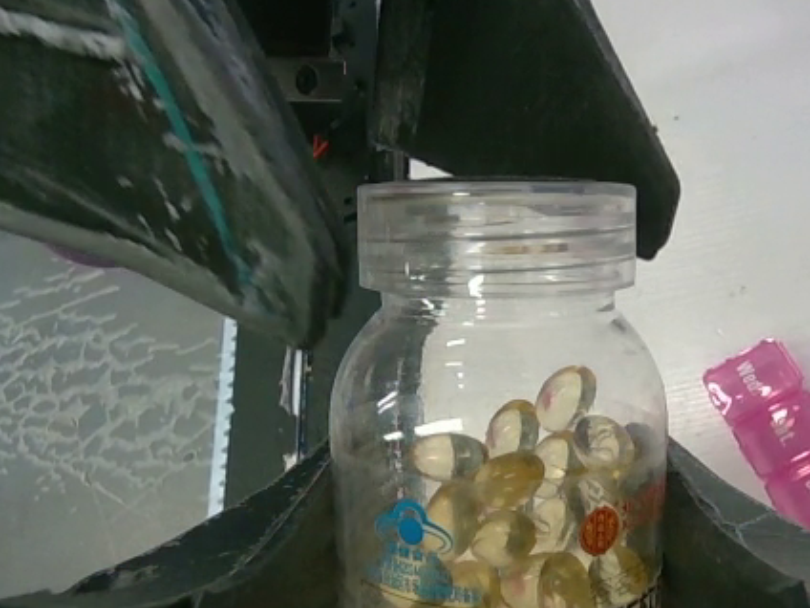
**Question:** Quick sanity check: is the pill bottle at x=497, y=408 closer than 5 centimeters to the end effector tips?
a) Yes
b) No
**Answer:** b

